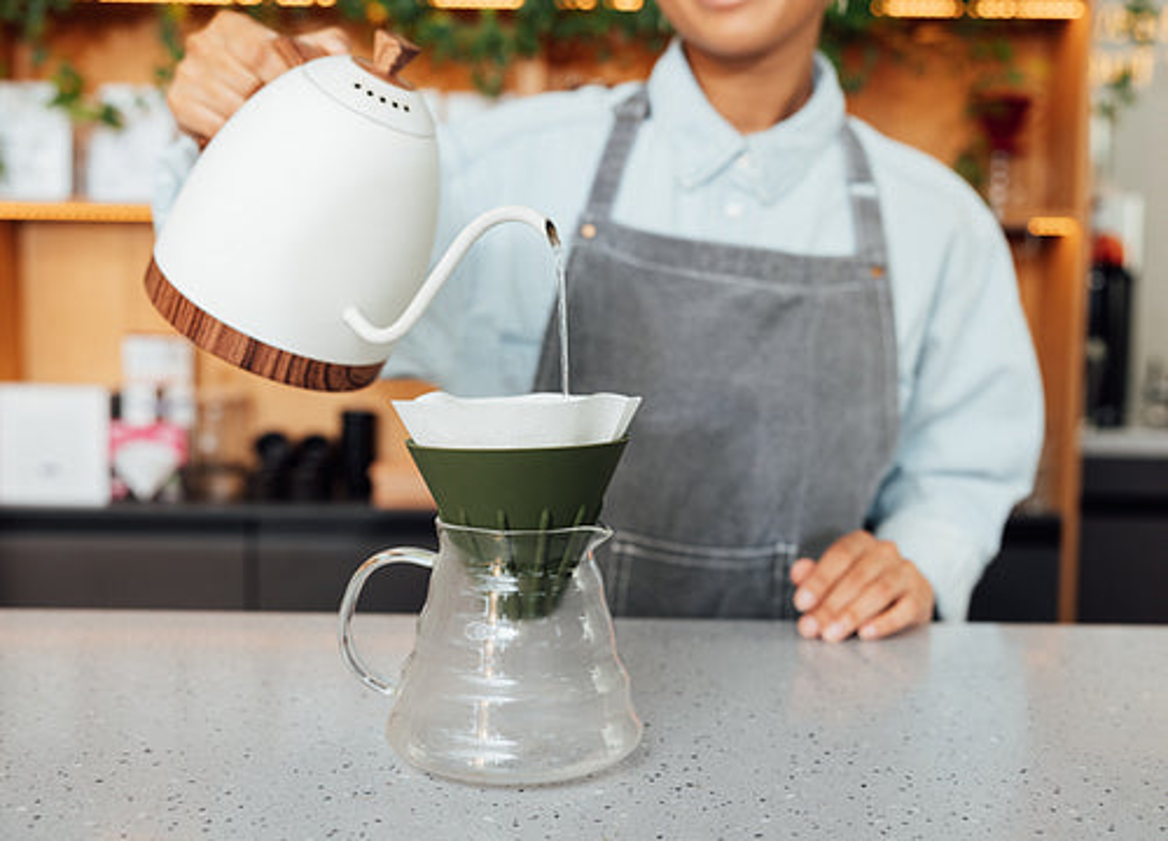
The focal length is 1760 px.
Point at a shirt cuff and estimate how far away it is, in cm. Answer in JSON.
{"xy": [940, 559], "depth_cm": 126.7}
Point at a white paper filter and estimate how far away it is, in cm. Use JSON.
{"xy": [515, 419], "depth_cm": 80.3}
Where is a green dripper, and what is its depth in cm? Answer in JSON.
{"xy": [522, 510], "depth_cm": 81.4}
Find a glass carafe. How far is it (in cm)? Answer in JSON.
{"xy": [505, 659], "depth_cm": 83.0}
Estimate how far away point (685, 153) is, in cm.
137.5
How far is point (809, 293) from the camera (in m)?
1.37
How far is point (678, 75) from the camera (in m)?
1.37
